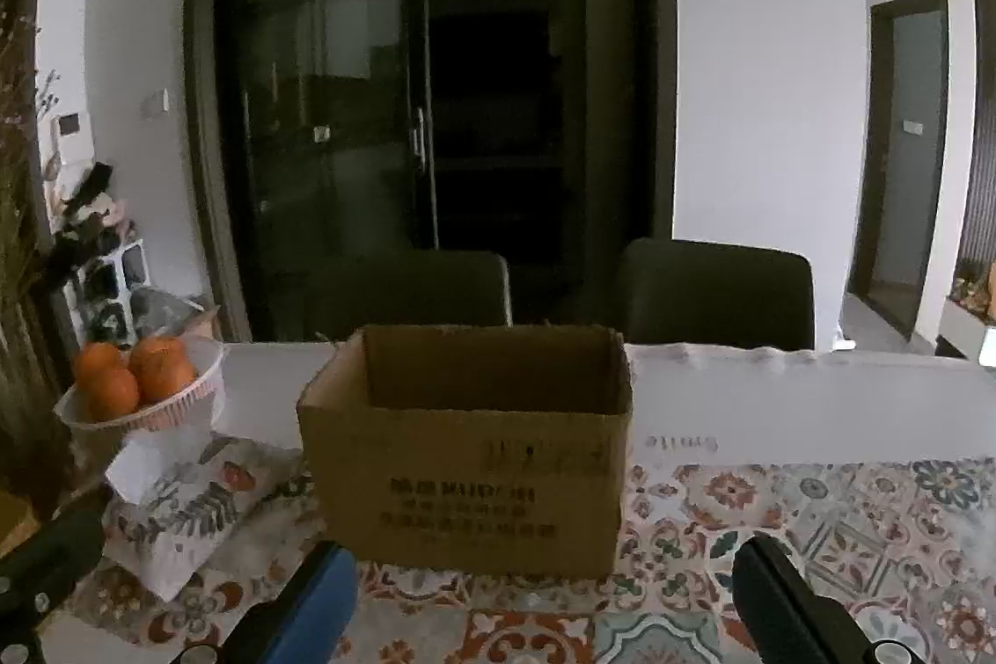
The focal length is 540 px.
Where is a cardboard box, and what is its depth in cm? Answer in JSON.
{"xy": [463, 449], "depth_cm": 35.4}
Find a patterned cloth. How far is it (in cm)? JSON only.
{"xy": [981, 564], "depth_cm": 37.5}
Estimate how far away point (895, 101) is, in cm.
269.5
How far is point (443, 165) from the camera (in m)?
1.591
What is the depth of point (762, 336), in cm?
92.2
